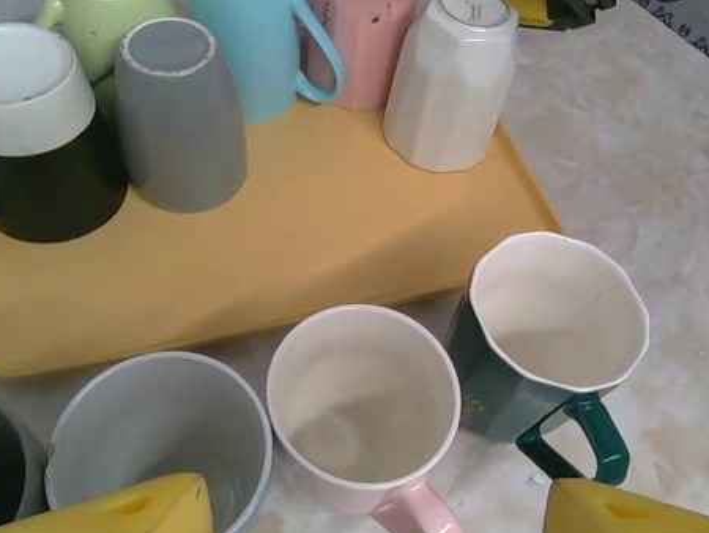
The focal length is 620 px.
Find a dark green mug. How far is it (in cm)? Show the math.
Position in the image: (550, 325)
Endpoints: (528, 458), (566, 238)
Apparent size = √((566 - 528)² + (458 - 238)²) = 223 px
Physical size ≈ 11.3 cm
Distance = focal length · physical size / apparent size = 620 · 11.3 / 223 = 31.4 cm
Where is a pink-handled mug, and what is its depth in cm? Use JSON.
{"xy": [361, 402], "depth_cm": 32.5}
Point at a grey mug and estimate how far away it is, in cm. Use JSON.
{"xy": [161, 436], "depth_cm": 28.6}
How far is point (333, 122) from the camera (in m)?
0.476
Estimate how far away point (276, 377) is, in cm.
25.8
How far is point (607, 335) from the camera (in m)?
0.301
